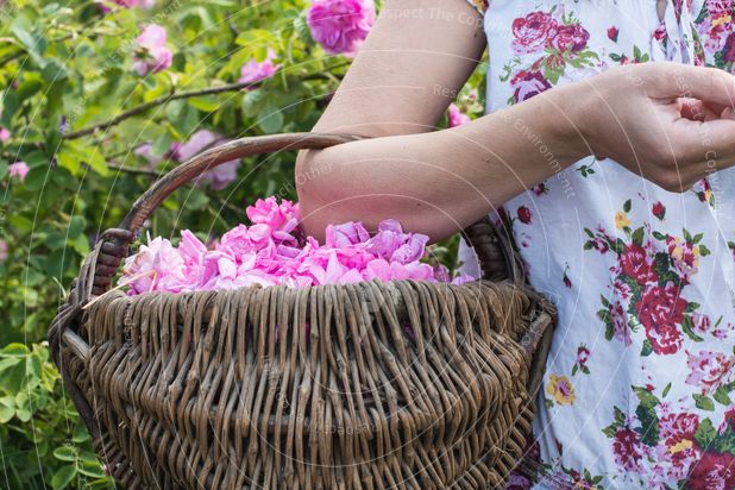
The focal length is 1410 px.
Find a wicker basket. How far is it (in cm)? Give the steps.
Position in the image: (309, 402)
Edge pixels: (60, 366), (531, 431)
Apparent size = sqrt((531 - 60)**2 + (431 - 366)**2) = 475 px
True size ~ 40.0 cm
Distance = focal length * true size / apparent size = 1410 * 40.0 / 475 = 118.7 cm
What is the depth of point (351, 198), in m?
1.292
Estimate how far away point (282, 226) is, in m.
1.350
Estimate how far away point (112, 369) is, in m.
1.225
